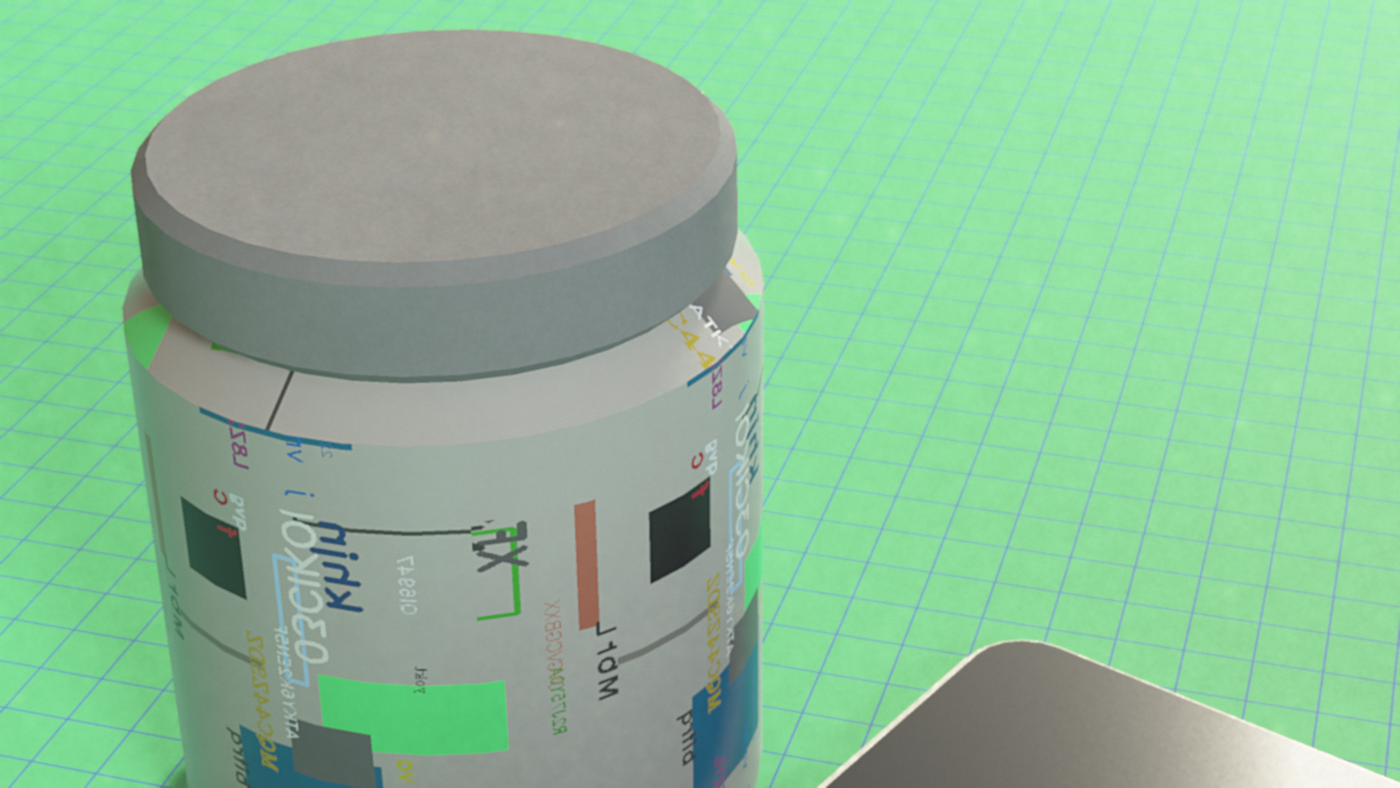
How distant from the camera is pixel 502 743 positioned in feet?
0.971

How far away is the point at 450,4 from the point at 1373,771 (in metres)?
0.337

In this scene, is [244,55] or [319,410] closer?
[319,410]

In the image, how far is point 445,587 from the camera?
0.932 feet

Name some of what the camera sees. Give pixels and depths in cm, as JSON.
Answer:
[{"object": "jar", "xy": [453, 419], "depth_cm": 27.6}]

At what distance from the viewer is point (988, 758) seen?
13.28 inches

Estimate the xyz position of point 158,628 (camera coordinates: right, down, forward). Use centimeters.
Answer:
(-8.2, 3.6, 38.0)

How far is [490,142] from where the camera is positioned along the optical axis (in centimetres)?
29.7

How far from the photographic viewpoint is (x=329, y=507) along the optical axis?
11.04 inches

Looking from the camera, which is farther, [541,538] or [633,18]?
[633,18]

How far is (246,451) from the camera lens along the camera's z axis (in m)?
0.281

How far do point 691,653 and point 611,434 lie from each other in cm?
3.7

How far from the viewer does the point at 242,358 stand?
282mm

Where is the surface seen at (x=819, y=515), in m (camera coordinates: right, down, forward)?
(0.019, 0.020, 0.406)

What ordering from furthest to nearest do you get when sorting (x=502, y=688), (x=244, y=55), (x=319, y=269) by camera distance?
(x=244, y=55)
(x=502, y=688)
(x=319, y=269)

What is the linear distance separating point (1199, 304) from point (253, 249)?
0.241 meters

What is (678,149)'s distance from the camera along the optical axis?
11.59 inches

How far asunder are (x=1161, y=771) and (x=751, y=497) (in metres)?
0.071
